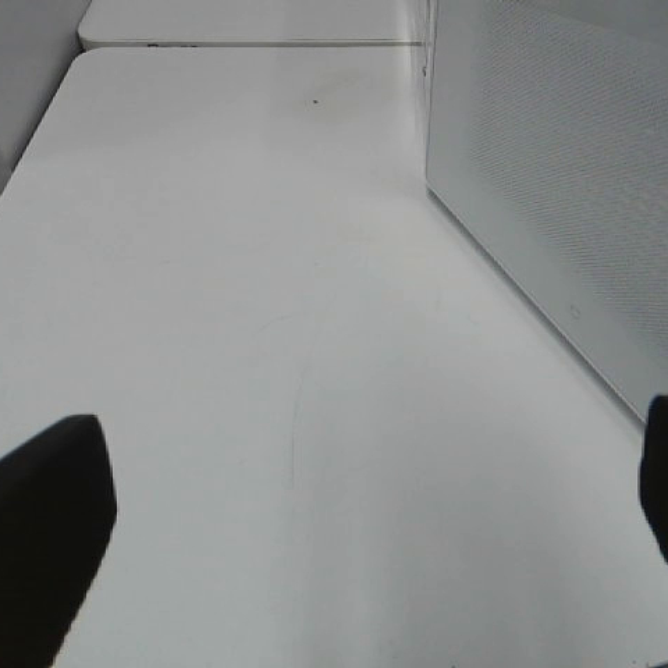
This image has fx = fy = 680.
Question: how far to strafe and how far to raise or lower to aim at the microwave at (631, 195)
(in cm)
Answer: right 12.7 cm, then up 0.2 cm

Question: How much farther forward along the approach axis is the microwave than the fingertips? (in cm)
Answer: 23.3 cm

